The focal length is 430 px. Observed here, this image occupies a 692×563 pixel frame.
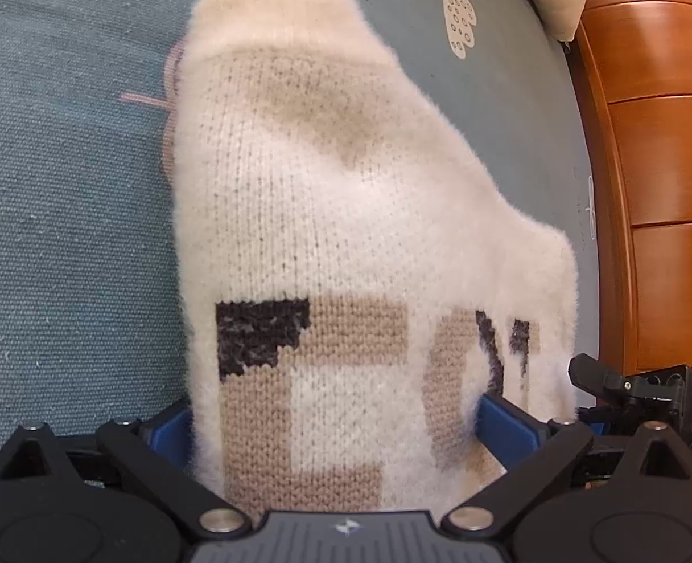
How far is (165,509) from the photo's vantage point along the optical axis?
63mm

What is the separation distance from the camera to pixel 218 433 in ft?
0.303

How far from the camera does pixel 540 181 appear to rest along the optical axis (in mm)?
446

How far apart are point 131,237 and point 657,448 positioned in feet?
0.544

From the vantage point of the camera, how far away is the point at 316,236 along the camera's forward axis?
4.00 inches

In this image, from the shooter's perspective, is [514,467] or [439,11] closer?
[514,467]

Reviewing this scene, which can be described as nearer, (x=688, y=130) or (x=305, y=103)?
(x=305, y=103)

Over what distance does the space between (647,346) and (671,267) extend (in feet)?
0.458

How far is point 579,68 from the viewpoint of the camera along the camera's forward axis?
0.658m

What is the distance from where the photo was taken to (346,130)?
0.112 metres

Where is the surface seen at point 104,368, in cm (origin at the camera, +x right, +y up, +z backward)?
(-8.0, -2.8, -12.2)

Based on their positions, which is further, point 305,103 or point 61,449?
point 305,103

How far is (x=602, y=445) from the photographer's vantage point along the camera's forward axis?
0.266 ft

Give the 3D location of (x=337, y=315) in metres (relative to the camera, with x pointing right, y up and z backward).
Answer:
(-0.002, -0.008, -0.102)

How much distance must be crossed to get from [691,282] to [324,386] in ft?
2.361

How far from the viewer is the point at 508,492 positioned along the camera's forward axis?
0.215ft

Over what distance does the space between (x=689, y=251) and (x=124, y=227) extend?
2.502 ft

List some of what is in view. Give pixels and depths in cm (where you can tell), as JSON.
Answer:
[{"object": "fluffy cream knitted sweater", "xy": [351, 207]}, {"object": "teal bedspread", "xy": [27, 195], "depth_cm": 10.5}]
